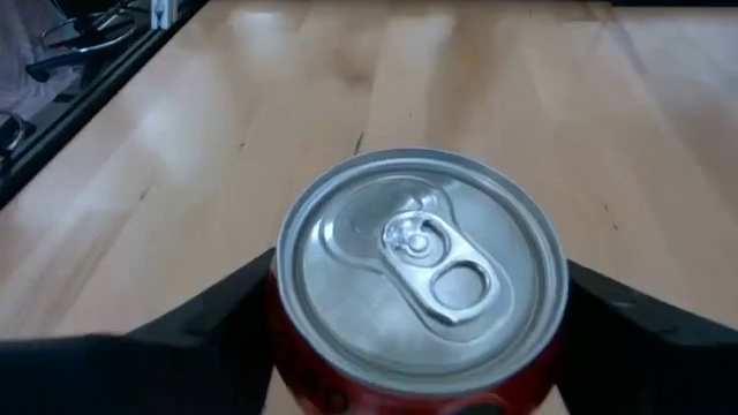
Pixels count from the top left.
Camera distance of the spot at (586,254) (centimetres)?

about 21.4 cm

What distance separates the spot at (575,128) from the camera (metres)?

about 0.294 m

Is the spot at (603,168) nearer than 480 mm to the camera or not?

yes

